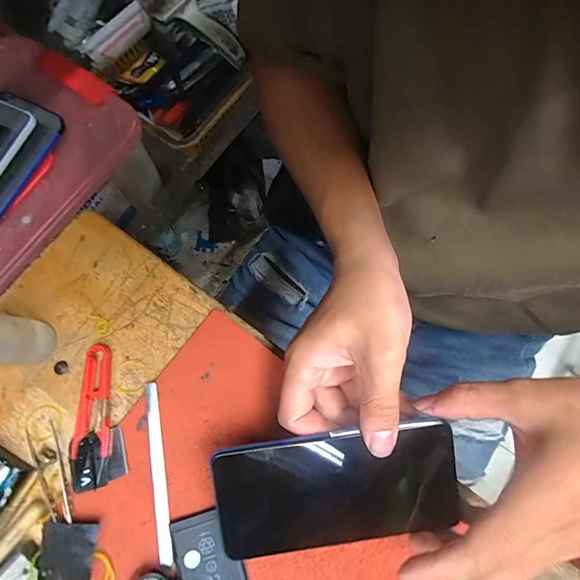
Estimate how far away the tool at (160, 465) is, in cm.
27.0
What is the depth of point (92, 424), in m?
0.274
